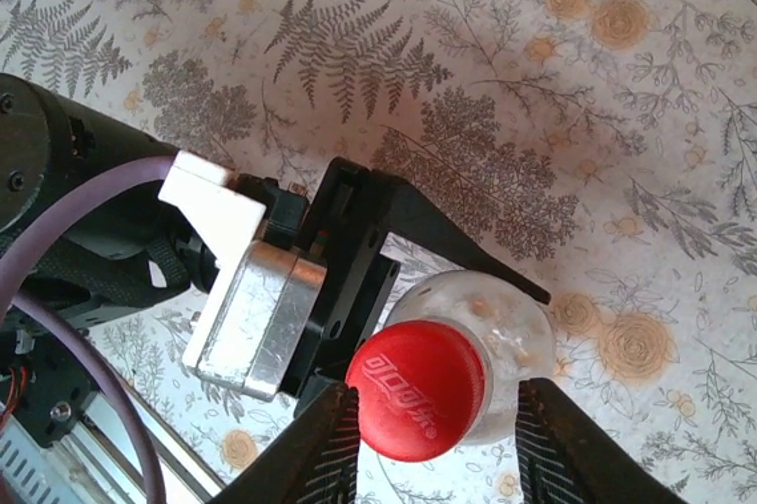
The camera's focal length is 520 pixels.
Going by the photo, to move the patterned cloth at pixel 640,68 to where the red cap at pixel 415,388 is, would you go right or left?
left

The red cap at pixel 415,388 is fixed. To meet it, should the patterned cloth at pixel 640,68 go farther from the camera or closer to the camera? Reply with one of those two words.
closer

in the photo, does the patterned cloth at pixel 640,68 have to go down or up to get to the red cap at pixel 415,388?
down

